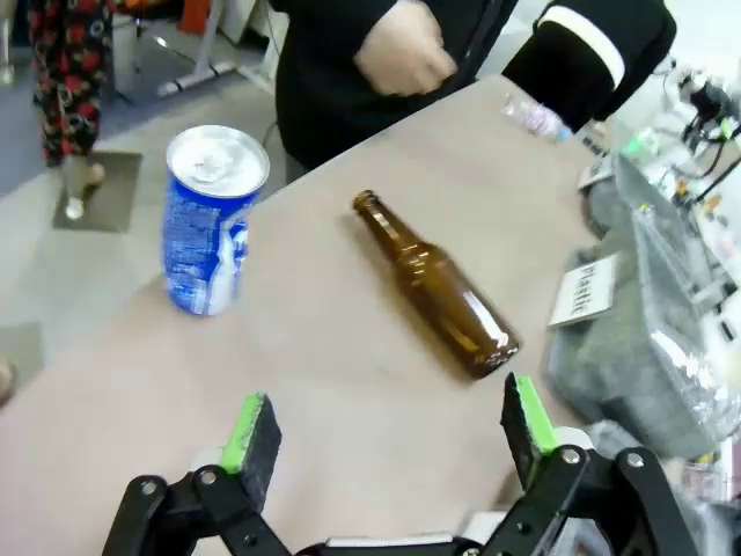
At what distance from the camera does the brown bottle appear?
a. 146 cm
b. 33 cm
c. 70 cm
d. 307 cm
b
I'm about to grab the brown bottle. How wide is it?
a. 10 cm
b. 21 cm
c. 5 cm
c
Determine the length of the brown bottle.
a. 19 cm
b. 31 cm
a
